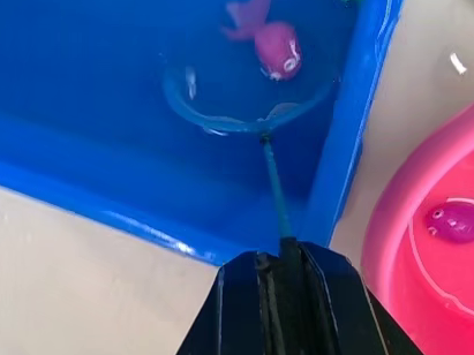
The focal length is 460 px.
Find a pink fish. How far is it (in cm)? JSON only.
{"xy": [277, 50], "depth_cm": 18.4}
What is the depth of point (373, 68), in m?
0.13
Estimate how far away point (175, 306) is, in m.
0.26
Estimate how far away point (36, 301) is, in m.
0.30
